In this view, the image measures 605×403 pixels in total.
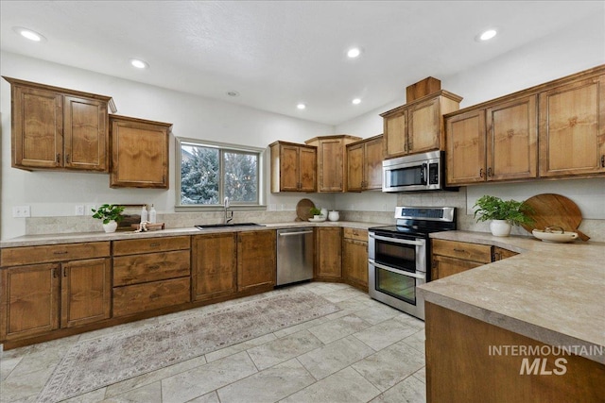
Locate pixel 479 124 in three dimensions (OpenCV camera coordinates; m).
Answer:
(1.90, -0.83, 2.62)

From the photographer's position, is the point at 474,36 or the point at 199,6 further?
the point at 474,36

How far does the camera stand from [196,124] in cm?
372

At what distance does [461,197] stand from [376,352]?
2112 mm

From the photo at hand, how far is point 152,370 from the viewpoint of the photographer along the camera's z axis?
1912mm

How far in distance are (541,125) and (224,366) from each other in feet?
11.3

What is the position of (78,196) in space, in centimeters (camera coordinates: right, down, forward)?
(-267, -6, 292)

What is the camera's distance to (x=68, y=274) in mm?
2395

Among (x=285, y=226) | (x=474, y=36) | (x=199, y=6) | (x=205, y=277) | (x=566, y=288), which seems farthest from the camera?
(x=285, y=226)

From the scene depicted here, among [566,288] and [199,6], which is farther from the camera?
[199,6]

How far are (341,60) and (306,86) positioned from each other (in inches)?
29.0

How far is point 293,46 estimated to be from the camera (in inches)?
101

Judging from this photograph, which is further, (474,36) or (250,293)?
(250,293)

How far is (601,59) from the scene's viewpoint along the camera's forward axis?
2135 millimetres

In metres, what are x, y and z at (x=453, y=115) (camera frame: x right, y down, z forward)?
(1.74, -0.99, 2.83)

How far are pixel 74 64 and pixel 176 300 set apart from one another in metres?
3.05

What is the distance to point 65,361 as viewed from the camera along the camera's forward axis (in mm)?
2018

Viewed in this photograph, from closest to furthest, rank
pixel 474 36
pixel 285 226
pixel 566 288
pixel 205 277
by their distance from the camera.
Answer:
pixel 566 288, pixel 474 36, pixel 205 277, pixel 285 226

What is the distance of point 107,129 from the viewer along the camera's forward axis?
111 inches

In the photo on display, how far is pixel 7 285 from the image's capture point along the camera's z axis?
86.3 inches

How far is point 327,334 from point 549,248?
1.95 m

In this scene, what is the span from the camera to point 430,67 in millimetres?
2977

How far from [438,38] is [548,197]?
6.25 feet
